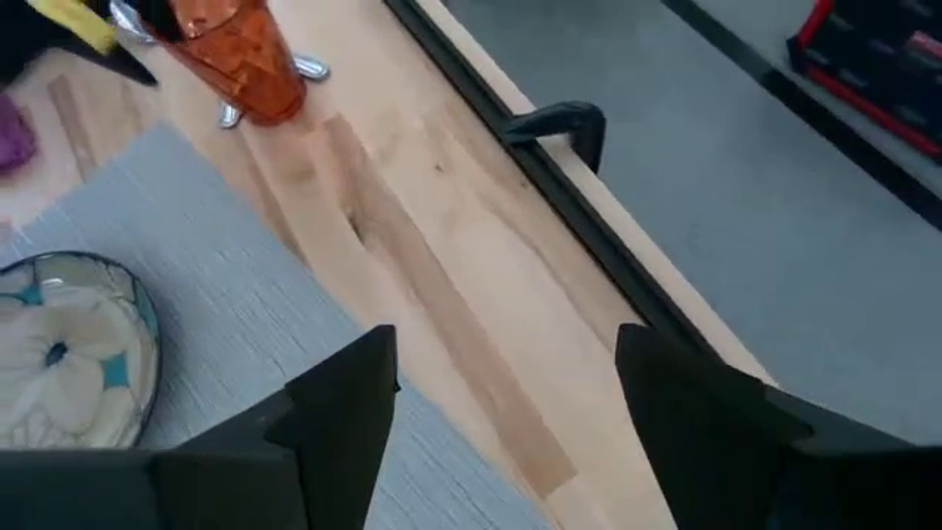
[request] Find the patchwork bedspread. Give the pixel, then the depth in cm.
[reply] No patchwork bedspread in view, so I can't say.
[request] Where in the image can you see the cup?
[reply] (236,59)
